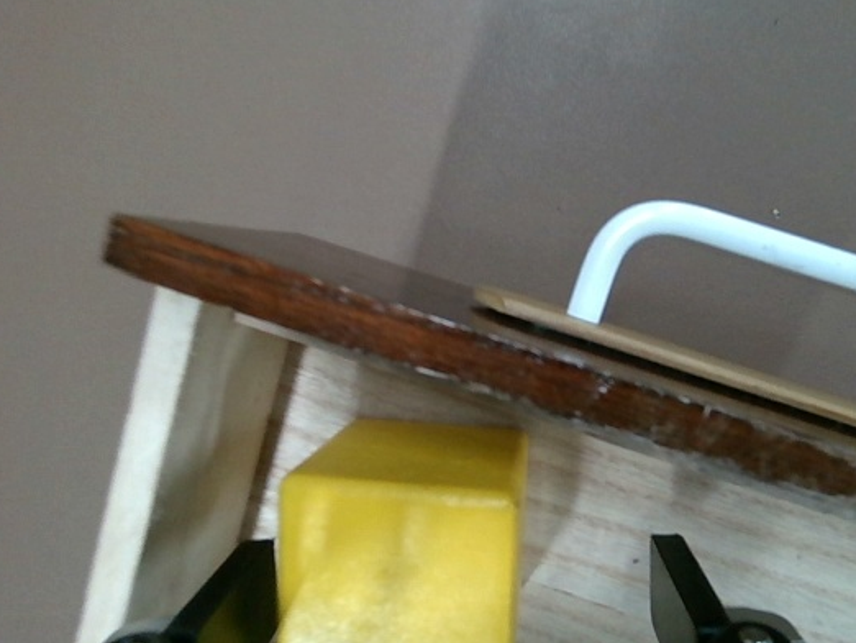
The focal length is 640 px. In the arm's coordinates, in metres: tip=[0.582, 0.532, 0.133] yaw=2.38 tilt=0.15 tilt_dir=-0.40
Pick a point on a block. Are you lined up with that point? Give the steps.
Block: at (400, 560)
Going straight down, the gripper lands at: (464, 548)
Error right in the picture: about -0.006 m
Error up in the picture: about 0.016 m
Picture right, in the arm's axes = (cos(yaw), sin(yaw)) = (cos(2.38), sin(2.38)) = (-0.724, 0.690)
Picture up, in the arm's axes = (-sin(yaw), cos(yaw)) = (-0.690, -0.724)
Move = error right * picture right + error up * picture up = -0.006 * (-0.724, 0.690) + 0.016 * (-0.690, -0.724) = (-0.007, -0.016) m
Target = tip + move = (0.582, 0.532) + (-0.007, -0.016) = (0.575, 0.516) m
Length of the move = sqrt((-0.007)^2 + (-0.016)^2) = 0.017 m
Lined up (within 0.02 m)? 0.017 < 0.02, so yes
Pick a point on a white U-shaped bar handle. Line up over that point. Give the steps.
White U-shaped bar handle: at (766, 258)
Going straight down, the gripper lands at: (464, 548)
Error right in the picture: about 0.068 m
Error up in the picture: about 0.075 m
Picture right, in the arm's axes = (cos(yaw), sin(yaw)) = (cos(2.38), sin(2.38)) = (-0.724, 0.690)
Picture up, in the arm's axes = (-sin(yaw), cos(yaw)) = (-0.690, -0.724)
Move = error right * picture right + error up * picture up = 0.068 * (-0.724, 0.690) + 0.075 * (-0.690, -0.724) = (-0.101, -0.007) m
Target = tip + move = (0.582, 0.532) + (-0.101, -0.007) = (0.481, 0.525) m
Length of the move = sqrt((-0.101)^2 + (-0.007)^2) = 0.101 m
Lined up before the move (within 0.02 m)? 0.101 >= 0.02, so no
